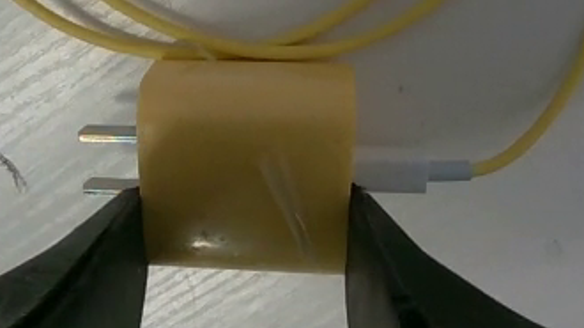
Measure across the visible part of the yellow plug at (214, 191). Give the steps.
Actual size ≈ 4.1 cm
Edges: (212, 266), (220, 60)
Apparent size = √((220 - 212)² + (266 - 60)²) = 206 px
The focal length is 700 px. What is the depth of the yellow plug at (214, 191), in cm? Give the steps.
Depth = focal length × actual size / apparent size = 700 × 4.1 / 206 = 13.9 cm
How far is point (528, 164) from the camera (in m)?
0.155
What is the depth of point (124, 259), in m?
0.123
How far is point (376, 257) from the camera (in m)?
0.104
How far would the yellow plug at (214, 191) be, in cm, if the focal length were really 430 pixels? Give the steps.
Depth = focal length × actual size / apparent size = 430 × 4.1 / 206 = 8.6 cm
